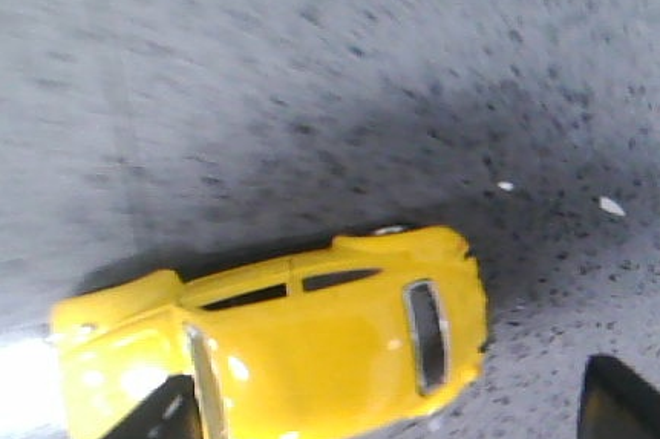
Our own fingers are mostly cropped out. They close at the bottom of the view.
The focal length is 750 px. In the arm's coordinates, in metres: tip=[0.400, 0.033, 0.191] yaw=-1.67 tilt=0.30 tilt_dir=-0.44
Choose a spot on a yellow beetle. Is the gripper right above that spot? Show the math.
Yellow beetle: pixel (310, 349)
Going straight down, the gripper lands at: (381, 352)
Error right in the image ≈ -0.015 m
Error up in the image ≈ 0.002 m
Image right, in the arm's axes = (cos(yaw), sin(yaw)) = (cos(-1.67), sin(-1.67)) = (-0.099, -0.995)
Image up, in the arm's axes = (-sin(yaw), cos(yaw)) = (0.995, -0.099)
Move = error right × image right + error up × image up = -0.015 × (-0.099, -0.995) + 0.002 × (0.995, -0.099) = (0.003, 0.015) m
Goal = tip + move = (0.400, 0.033) + (0.003, 0.015) = (0.403, 0.048) m
Length of the move = √(0.003² + 0.015²) = 0.015 m
Lined up (within 0.02 m)? 0.015 < 0.02, so yes
